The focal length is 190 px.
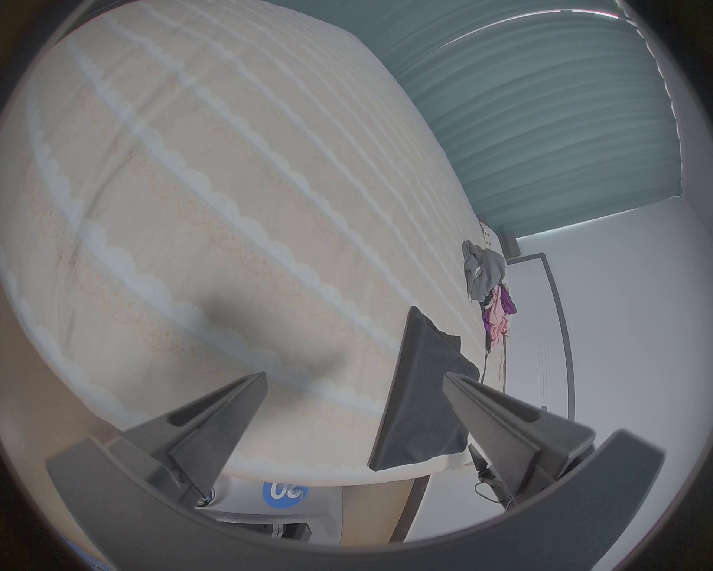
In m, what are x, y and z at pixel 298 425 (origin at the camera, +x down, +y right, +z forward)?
(0.110, -0.046, 0.128)

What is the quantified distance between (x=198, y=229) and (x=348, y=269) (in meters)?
0.138

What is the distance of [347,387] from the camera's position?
17.0 centimetres

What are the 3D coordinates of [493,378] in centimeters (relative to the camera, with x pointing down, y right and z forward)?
(43.7, 65.3, 74.1)

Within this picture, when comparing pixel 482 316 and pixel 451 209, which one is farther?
pixel 482 316

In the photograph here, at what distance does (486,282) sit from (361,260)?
1.680 ft

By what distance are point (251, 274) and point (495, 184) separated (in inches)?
72.90

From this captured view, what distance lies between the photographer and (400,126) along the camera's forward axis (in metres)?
0.444

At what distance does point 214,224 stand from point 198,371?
0.321 ft

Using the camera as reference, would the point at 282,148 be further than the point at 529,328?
No

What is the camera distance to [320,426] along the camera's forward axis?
5.55 inches

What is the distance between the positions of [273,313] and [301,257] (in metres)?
0.054

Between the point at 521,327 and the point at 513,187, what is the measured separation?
1.111 meters

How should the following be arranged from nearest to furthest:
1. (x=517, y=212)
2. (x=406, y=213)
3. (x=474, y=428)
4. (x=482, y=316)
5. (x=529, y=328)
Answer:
(x=474, y=428), (x=406, y=213), (x=482, y=316), (x=529, y=328), (x=517, y=212)

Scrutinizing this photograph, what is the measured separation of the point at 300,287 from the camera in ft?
0.513

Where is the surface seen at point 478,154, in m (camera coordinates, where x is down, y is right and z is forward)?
(-1.001, 0.931, 1.136)

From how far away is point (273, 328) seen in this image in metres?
0.133

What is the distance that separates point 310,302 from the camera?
0.160 metres

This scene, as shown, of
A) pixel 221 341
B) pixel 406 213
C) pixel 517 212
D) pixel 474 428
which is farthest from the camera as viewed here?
pixel 517 212

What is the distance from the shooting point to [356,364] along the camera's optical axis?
18.3 cm

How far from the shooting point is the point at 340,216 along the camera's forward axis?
0.674ft

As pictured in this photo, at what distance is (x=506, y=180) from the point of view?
1.180 m

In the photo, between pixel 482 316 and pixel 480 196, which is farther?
pixel 480 196
